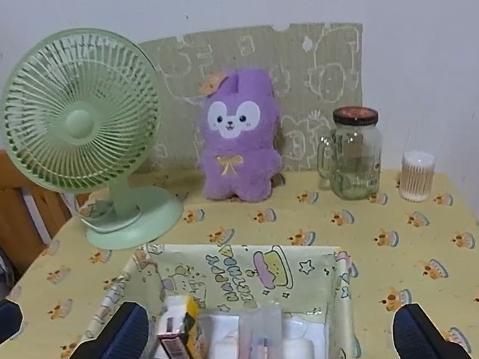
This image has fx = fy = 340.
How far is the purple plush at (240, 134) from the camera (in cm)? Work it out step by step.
Real size ~ 12.1 cm
Opposite edges: (202, 135), (274, 134)
Size in the image = sqrt((274 - 202)**2 + (135 - 134)**2) = 72 px
Distance from the camera = focal length * real size / size in the image = 340 * 12.1 / 72 = 57.1 cm
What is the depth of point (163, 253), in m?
0.312
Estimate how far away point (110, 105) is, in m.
0.355
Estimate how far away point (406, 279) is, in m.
0.379
